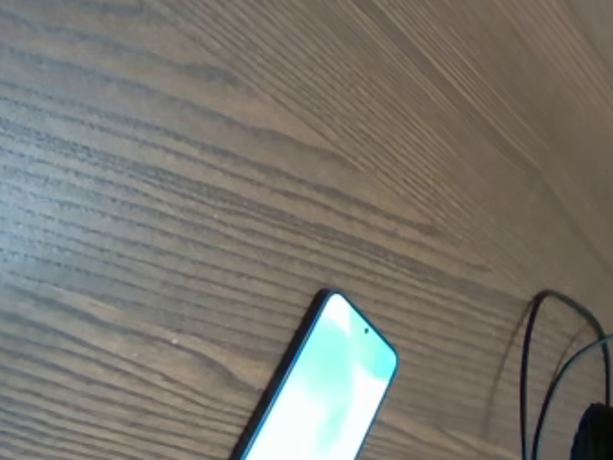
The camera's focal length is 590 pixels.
What is the distance between the camera and point [90, 254]? No need to be exact.
Answer:
The camera's distance to point [90, 254] comes out to 224 millimeters.
how far is point [232, 194] from point [77, 99] in real life
No need to be exact.
Answer:
The segment joining point [77, 99] and point [232, 194] has a length of 82 millimeters.
What's farther from the viewpoint: point [130, 64] or point [365, 232]?
Answer:
Of the two, point [130, 64] and point [365, 232], the farther is point [365, 232].
How much deeper does point [166, 276] sit in the image than point [8, 199]? No need to be exact.
Answer:
Relative to point [8, 199], point [166, 276] is further back by 46 millimeters.
Tell me the distance between point [90, 254] and point [130, 64]. No need to be exact.
Answer:
Going straight from point [90, 254] to point [130, 64] covers 79 millimeters.
